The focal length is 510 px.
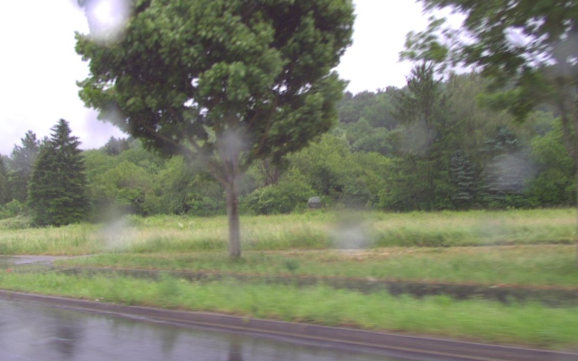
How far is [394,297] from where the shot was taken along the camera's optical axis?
831 cm

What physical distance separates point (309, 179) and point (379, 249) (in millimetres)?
53751

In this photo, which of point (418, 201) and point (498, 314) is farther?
point (418, 201)

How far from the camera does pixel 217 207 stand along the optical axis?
2838 inches

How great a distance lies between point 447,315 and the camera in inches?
264

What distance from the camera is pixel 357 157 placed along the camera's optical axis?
7656 centimetres

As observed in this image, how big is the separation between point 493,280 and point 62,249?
839 inches

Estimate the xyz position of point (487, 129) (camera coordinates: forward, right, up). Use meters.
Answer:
(57.17, 20.94, 5.15)

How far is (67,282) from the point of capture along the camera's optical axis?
1241cm

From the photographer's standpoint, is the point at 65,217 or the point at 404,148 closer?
the point at 404,148

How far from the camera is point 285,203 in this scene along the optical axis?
213 ft

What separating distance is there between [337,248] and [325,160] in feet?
162

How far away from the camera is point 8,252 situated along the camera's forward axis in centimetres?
2435

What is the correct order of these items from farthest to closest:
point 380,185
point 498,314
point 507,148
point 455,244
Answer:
point 380,185 > point 507,148 > point 455,244 > point 498,314

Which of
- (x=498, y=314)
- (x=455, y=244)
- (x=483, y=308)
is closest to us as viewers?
(x=498, y=314)

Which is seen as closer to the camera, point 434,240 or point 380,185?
point 434,240

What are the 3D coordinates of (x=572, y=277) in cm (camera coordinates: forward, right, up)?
(1024, 543, -184)

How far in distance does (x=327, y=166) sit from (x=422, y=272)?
5825 cm

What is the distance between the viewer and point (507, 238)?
21.7m

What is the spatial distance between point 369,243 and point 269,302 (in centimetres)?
1480

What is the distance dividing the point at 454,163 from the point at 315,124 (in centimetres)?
4619

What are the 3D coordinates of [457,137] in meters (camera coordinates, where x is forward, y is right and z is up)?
(58.02, 18.22, 4.47)

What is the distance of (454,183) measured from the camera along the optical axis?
190 ft
